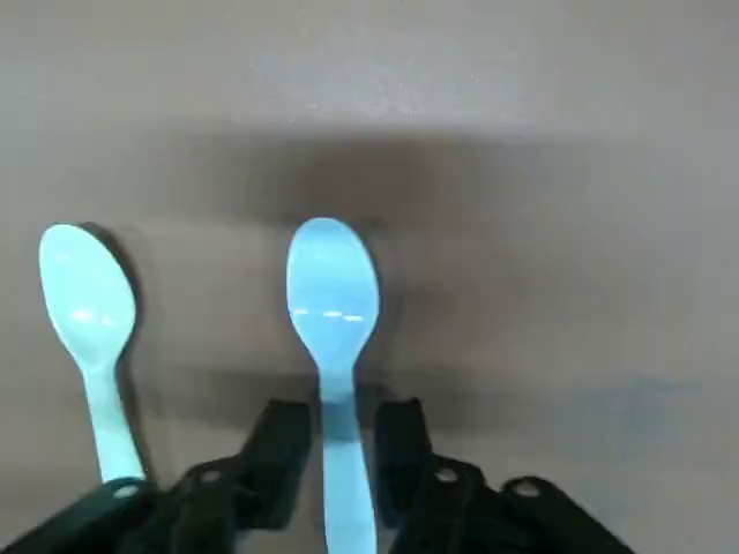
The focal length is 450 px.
distance from the surface at (424, 237) to the handle seen at (343, 473) (mm)	98
line length the surface at (595, 493) to the surface at (172, 446) (mm)	175
depth at the surface at (207, 136) (mm)	149
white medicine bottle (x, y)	not in the image
